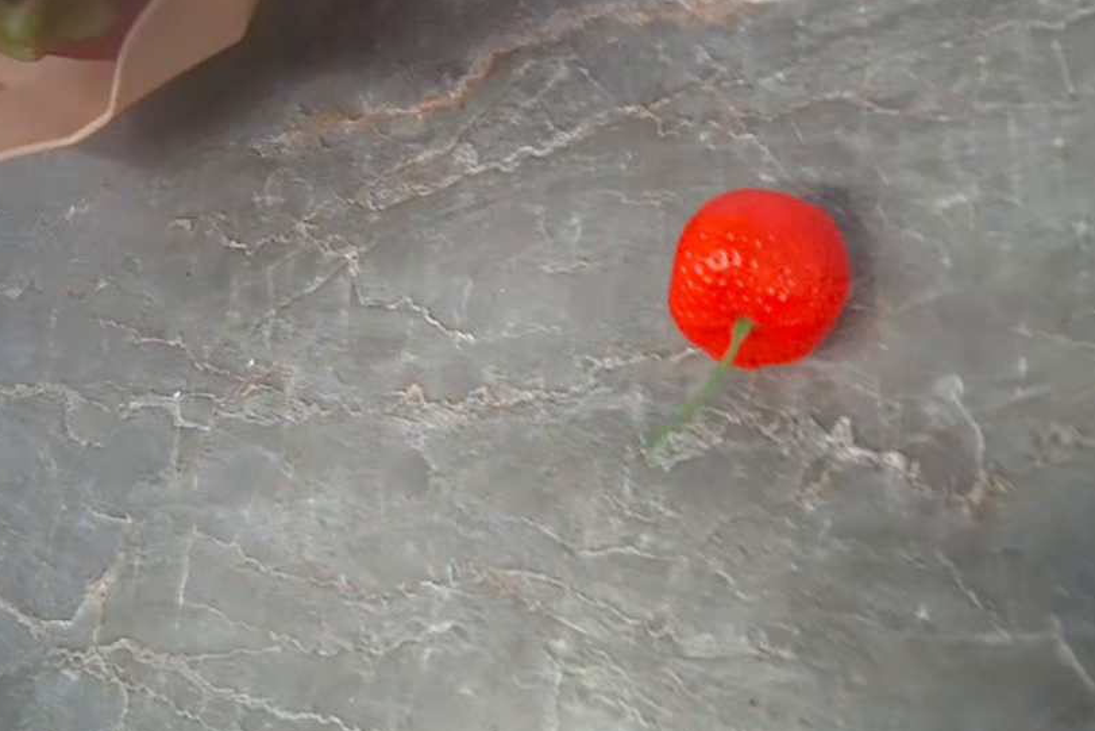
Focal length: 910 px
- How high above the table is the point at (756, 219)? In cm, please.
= 3.0
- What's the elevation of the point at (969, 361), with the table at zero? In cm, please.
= 0.0
